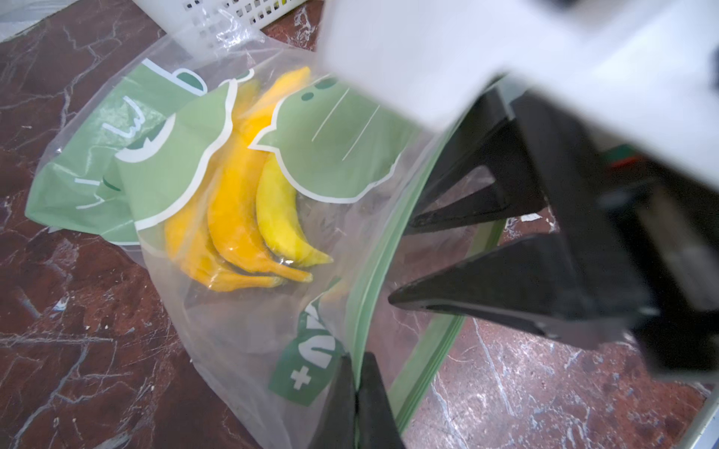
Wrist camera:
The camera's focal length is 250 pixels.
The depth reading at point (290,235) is 17.5 centimetres.
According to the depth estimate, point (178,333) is 19.2 centimetres from the camera.
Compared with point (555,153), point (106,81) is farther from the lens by 20.7 centimetres.
